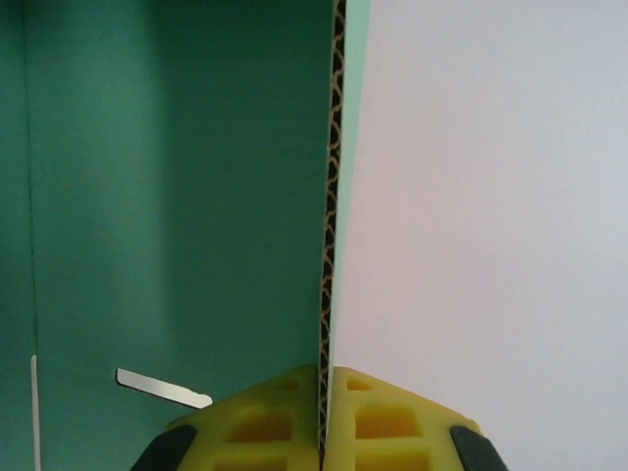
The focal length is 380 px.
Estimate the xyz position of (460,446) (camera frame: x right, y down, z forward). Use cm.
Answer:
(2.2, 3.3, 5.8)

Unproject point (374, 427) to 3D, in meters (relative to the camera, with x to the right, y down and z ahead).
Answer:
(0.011, 0.036, 0.072)

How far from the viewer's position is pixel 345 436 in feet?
0.201

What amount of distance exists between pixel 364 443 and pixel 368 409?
0.012 m

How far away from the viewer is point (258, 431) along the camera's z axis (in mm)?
72

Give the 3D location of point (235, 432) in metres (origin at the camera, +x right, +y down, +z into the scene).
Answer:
(-0.014, 0.035, 0.067)

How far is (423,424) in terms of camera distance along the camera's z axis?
2.55 inches

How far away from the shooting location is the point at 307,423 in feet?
0.213

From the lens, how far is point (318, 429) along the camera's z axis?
2.52 inches

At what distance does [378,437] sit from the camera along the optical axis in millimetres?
73

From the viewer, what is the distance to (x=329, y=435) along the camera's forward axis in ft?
0.202

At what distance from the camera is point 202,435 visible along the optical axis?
0.061 metres

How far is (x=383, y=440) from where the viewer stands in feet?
0.197
